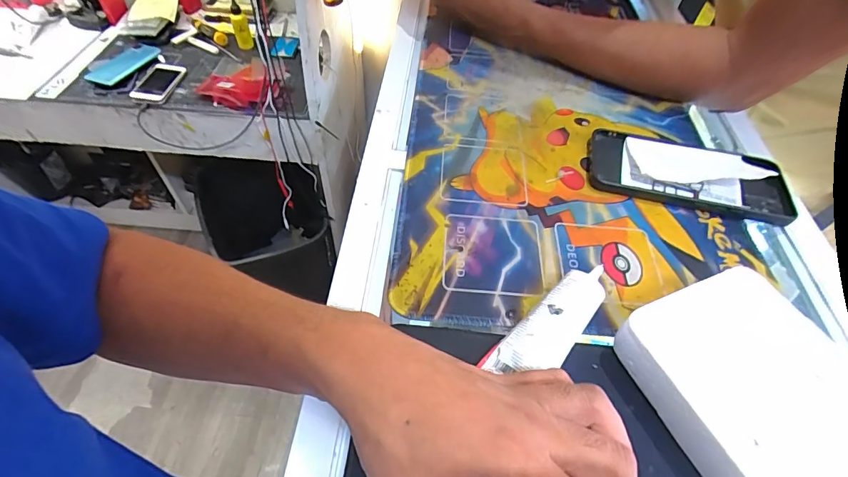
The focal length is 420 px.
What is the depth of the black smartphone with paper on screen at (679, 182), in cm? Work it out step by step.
Edge pixels: (588, 159), (791, 195)
True size ≈ 19.0 cm
Apparent size = √((791 - 588)² + (195 - 159)²) = 206 px
Depth = focal length · true size / apparent size = 420 · 19.0 / 206 = 38.7 cm
